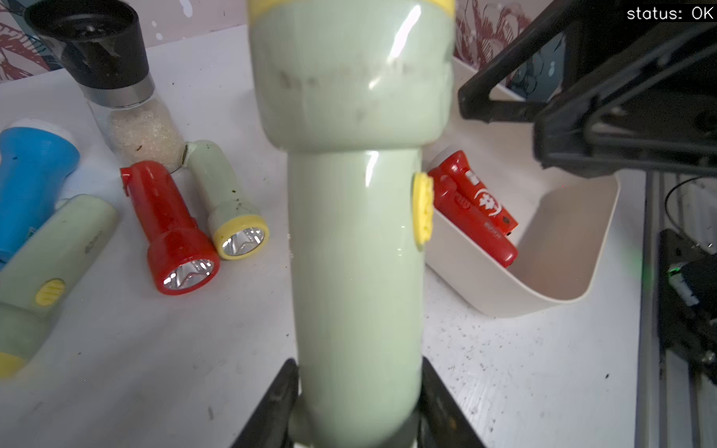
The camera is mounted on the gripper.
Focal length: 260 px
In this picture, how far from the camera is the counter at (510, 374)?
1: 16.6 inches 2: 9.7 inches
2: 9.7 inches
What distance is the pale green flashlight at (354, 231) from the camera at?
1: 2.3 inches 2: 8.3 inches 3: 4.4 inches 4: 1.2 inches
1: 2.3 inches
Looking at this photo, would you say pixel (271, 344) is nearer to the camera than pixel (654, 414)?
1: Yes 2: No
1: Yes
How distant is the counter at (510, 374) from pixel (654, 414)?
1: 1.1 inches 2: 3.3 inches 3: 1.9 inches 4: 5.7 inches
4: 5.7 inches
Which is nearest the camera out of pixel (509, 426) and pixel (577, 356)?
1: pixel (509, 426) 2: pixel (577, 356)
1: pixel (509, 426)
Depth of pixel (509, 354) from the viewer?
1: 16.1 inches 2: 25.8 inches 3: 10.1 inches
3: 10.1 inches
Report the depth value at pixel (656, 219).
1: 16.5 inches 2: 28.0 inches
1: 16.5 inches
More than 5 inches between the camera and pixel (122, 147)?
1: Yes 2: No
1: Yes
